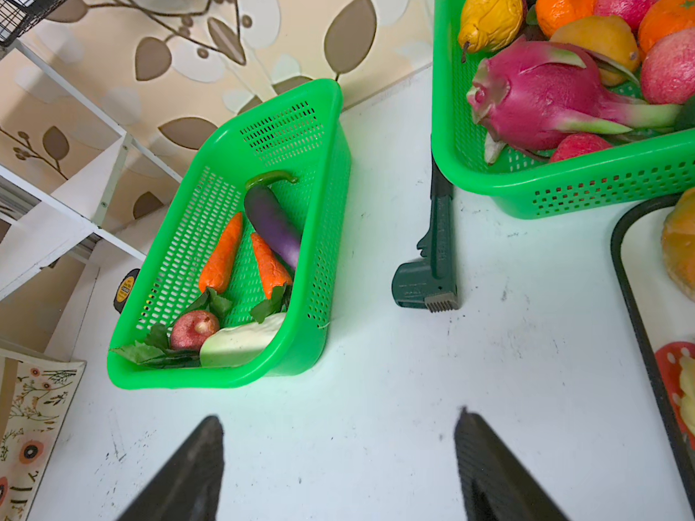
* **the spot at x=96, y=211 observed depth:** 0.465 meters
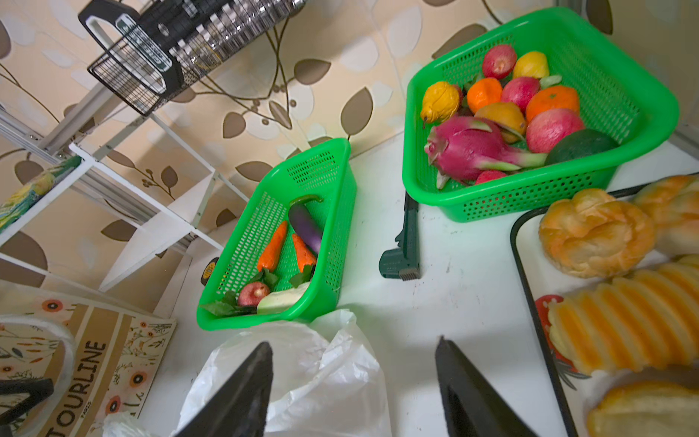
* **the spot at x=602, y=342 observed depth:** 0.199 meters
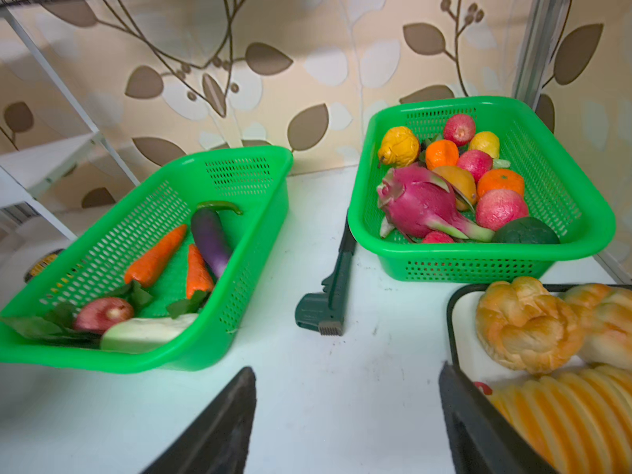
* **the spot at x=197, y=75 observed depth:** 0.524 meters
